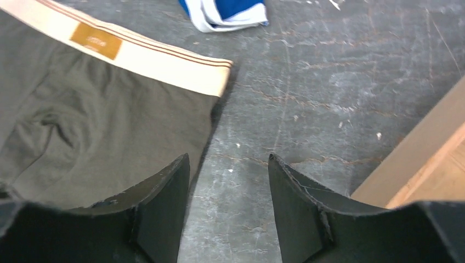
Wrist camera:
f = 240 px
Measured at the fingertips, my distance to the underwear located at <110, 94> is sixteen centimetres.
The Euclidean distance from the gripper fingertips to the tan waistband located at <163, 62> is fourteen centimetres.
